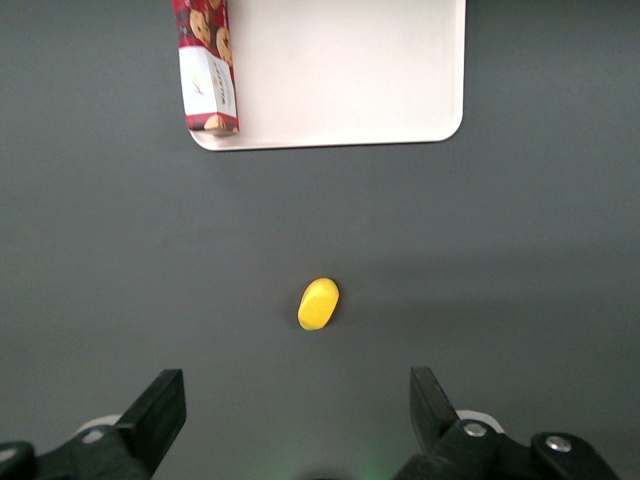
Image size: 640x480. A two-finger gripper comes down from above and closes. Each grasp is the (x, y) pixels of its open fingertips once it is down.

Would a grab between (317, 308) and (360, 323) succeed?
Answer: No

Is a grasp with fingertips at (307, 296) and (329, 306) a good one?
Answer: No

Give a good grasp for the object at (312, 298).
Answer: [[297, 292], [338, 310]]

